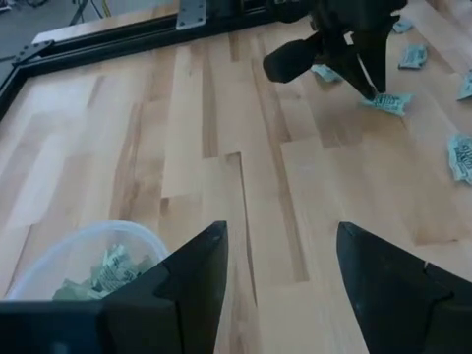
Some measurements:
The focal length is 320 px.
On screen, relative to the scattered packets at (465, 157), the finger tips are lower.
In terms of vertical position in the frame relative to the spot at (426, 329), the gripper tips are further up.
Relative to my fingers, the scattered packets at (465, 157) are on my right.
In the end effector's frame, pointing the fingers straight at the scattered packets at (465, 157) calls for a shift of 18.1 cm right and 2.4 cm down.
